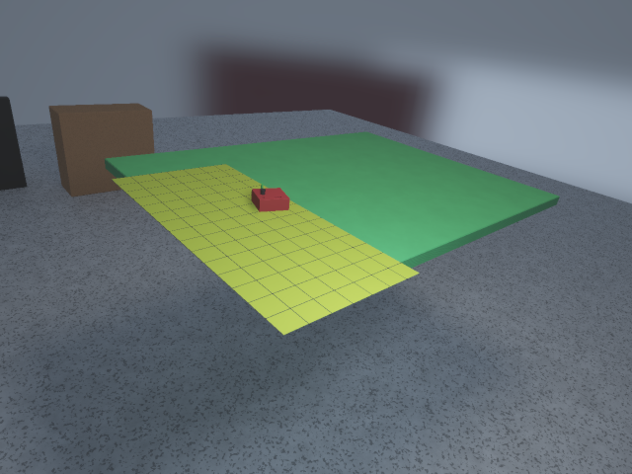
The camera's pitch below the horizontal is 26°.
